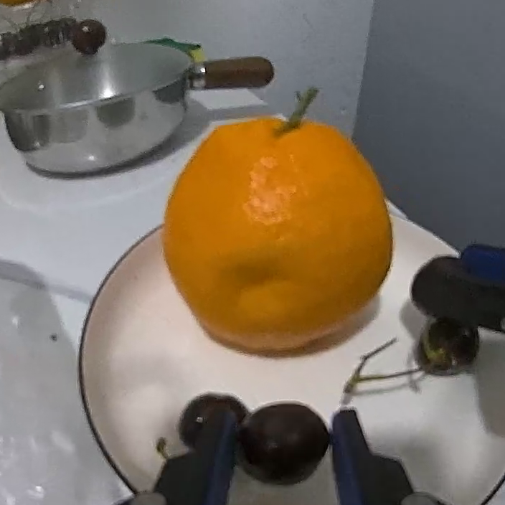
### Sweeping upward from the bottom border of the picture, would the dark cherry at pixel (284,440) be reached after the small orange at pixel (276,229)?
no

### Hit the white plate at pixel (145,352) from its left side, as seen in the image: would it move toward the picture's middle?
yes

